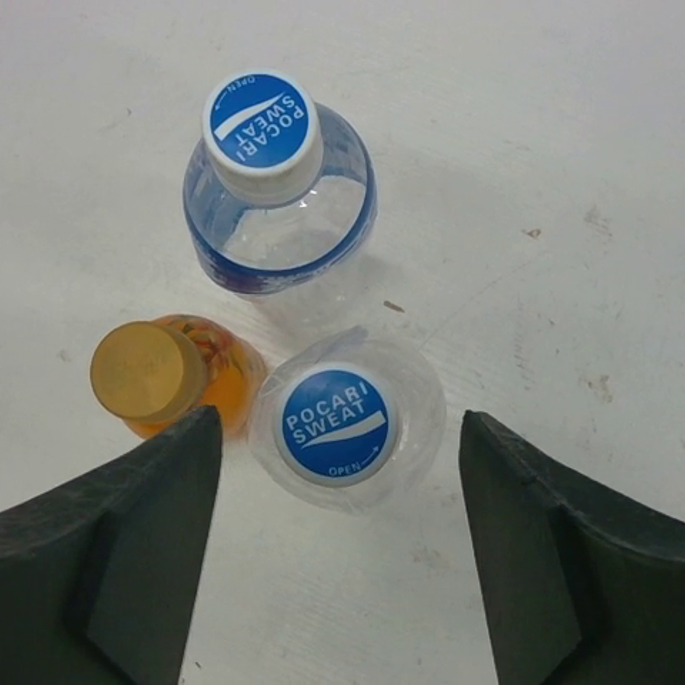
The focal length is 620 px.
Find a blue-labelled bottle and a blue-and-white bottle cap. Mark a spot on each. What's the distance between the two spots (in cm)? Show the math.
Blue-labelled bottle: pixel (277, 179), depth ≈ 15.6 cm
Blue-and-white bottle cap: pixel (260, 113), depth ≈ 15.2 cm
Gap in the image plane ≈ 1.6 cm
Depth gap = 15.6 − 15.2 = 0.4 cm
Straight-line distance = √(gap in the image plane² + depth gap²) = √(1.6² + 0.4²) = 1.6 cm
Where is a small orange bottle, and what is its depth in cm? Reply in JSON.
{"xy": [171, 364], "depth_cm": 23.8}
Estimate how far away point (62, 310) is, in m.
0.363
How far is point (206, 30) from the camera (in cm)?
38.6
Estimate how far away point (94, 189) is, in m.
0.373
